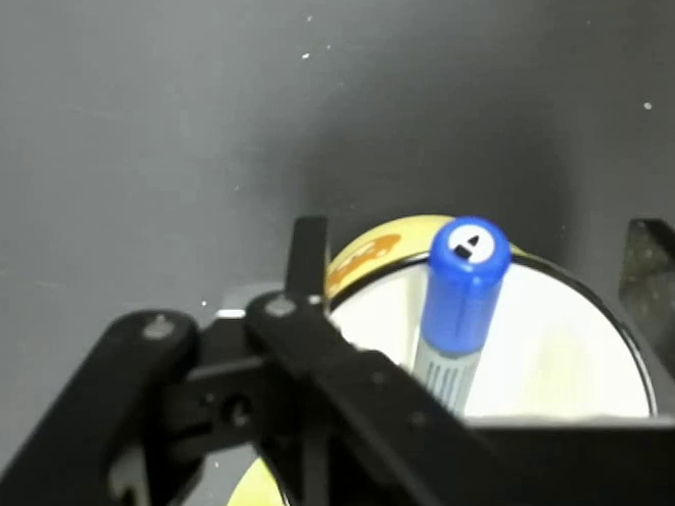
the blue cap width across (mm): 16
